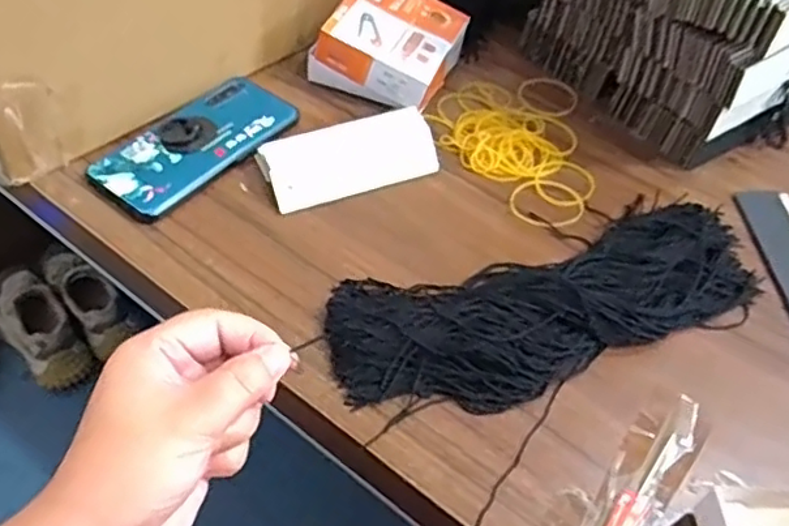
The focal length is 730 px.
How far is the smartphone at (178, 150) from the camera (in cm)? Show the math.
Edge pixels: (111, 197), (276, 95)
Physical size across the view ≈ 14.8 cm
Size in pixels = √((276 - 111)² + (197 - 95)²) = 194 px
Distance from the camera = focal length × physical size / size in pixels = 730 × 14.8 / 194 = 55.7 cm
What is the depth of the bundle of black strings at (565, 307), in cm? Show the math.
Edge pixels: (332, 372), (742, 262)
Physical size across the view ≈ 26.8 cm
Size in pixels = √((742 - 332)² + (372 - 262)²) = 424 px
Distance from the camera = focal length × physical size / size in pixels = 730 × 26.8 / 424 = 46.1 cm
